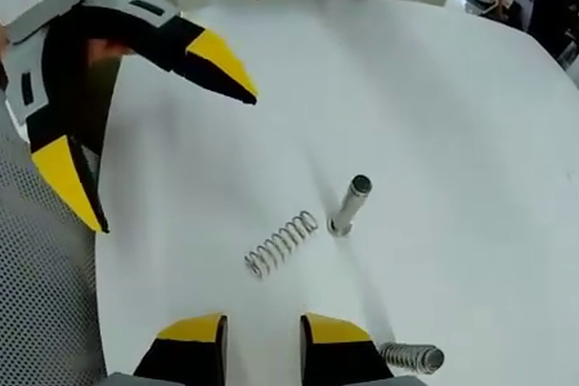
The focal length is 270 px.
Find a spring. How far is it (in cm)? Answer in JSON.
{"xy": [263, 260], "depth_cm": 17.8}
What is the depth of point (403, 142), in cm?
21.9
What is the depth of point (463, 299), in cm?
15.0
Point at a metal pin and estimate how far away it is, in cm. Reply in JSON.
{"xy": [360, 187], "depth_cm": 13.4}
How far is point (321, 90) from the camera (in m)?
0.253
